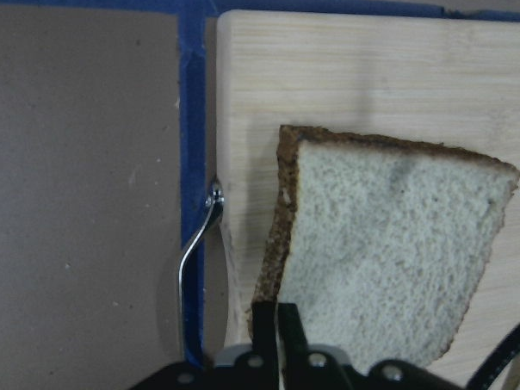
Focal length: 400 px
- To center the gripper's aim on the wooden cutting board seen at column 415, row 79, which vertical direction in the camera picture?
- Up.
